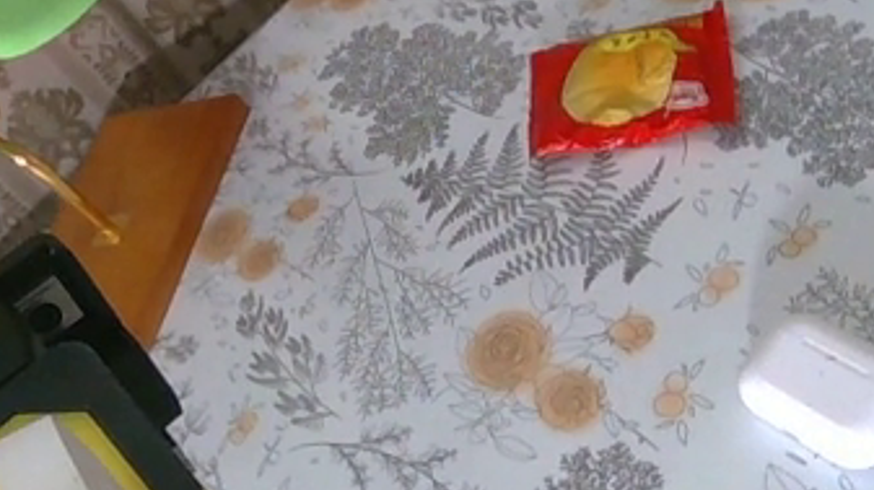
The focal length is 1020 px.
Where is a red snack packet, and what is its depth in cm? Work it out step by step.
Position in the image: (636, 76)
Edge pixels: (533, 111), (729, 61)
Size in pixels = √((729 - 533)² + (111 - 61)²) = 202 px
Physical size ≈ 9.9 cm
Distance = focal length × physical size / size in pixels = 1020 × 9.9 / 202 = 50.0 cm
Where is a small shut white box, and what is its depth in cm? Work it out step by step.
Position in the image: (831, 387)
Edge pixels: (799, 441), (865, 342)
Size in pixels = √((865 - 799)² + (441 - 342)²) = 119 px
Physical size ≈ 4.3 cm
Distance = focal length × physical size / size in pixels = 1020 × 4.3 / 119 = 36.9 cm
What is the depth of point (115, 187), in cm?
67.1
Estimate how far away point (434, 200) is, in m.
0.54
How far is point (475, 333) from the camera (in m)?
0.47
